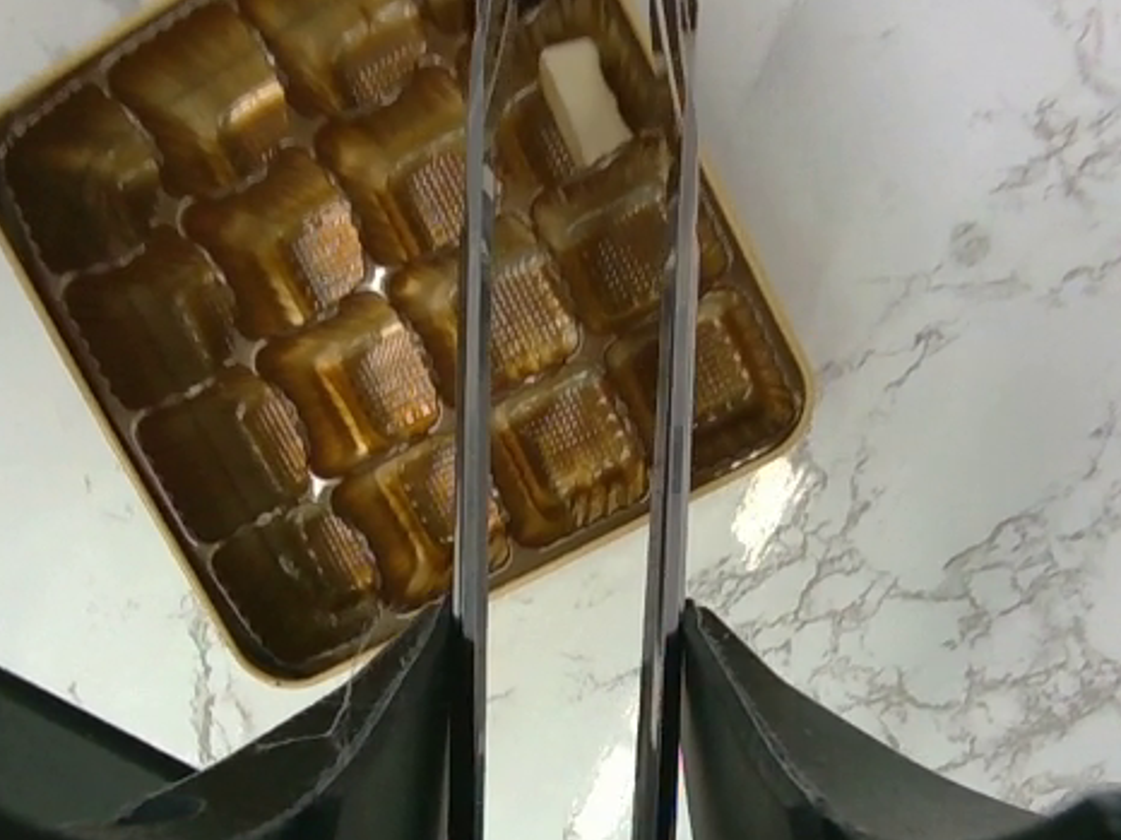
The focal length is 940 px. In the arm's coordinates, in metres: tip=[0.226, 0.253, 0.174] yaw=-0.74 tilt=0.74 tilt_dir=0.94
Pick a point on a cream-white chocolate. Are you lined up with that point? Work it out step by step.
Cream-white chocolate: pixel (583, 99)
Where the gripper would land if lowered straight down: (608, 520)
Gap right in the image ≈ -0.008 m
Gap up in the image ≈ 0.116 m
Image right, in the arm's axes = (cos(yaw), sin(yaw)) = (cos(-0.74), sin(-0.74)) = (0.738, -0.674)
Image up, in the arm's axes = (-sin(yaw), cos(yaw)) = (0.674, 0.738)
Move = gap right · image right + gap up · image up = -0.008 · (0.738, -0.674) + 0.116 · (0.674, 0.738) = (0.072, 0.091) m
Goal = tip + move = (0.226, 0.253) + (0.072, 0.091) = (0.298, 0.344) m
Length of the move = √(0.072² + 0.091²) = 0.116 m
Lined up (within 0.02 m)? 0.116 ≥ 0.02, so no
